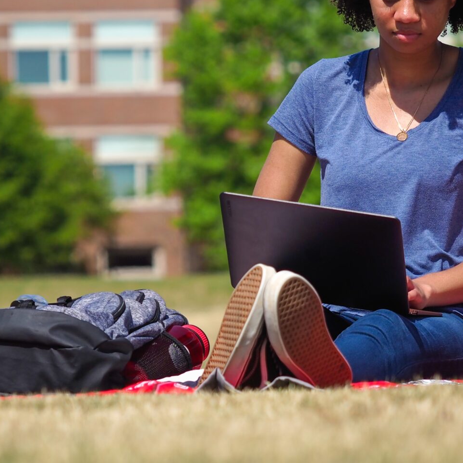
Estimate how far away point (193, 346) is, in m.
4.582
